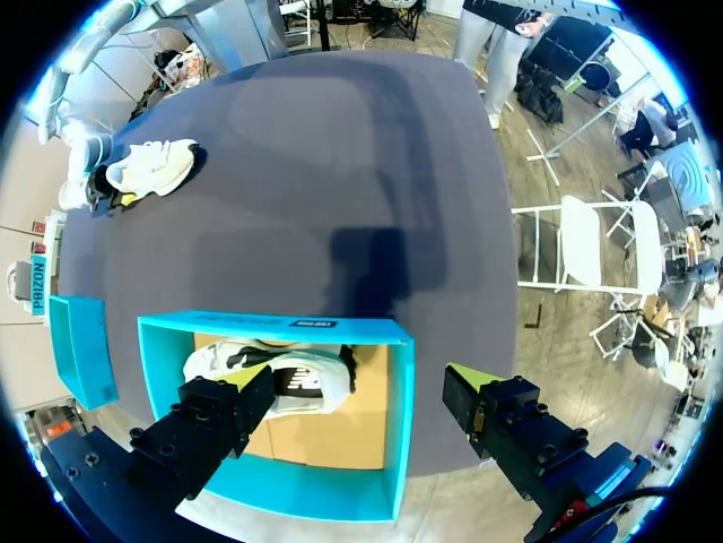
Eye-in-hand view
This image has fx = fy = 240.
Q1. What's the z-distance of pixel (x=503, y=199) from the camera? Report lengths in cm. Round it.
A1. 38 cm

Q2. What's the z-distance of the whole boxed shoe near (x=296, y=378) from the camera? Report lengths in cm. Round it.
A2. 31 cm

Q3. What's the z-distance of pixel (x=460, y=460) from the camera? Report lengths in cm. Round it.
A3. 34 cm

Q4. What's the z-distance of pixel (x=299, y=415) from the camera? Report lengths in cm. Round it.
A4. 35 cm

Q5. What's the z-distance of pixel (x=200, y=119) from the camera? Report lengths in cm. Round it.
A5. 39 cm

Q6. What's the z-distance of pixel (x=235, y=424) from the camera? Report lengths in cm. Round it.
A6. 7 cm

